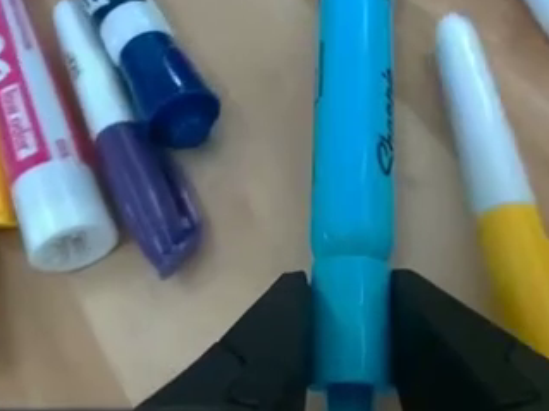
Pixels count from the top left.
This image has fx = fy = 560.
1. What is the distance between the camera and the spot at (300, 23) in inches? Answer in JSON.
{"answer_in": 5.7}
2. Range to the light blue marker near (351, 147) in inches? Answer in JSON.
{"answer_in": 4.3}
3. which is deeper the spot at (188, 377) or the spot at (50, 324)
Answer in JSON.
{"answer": "spot at (50, 324)"}
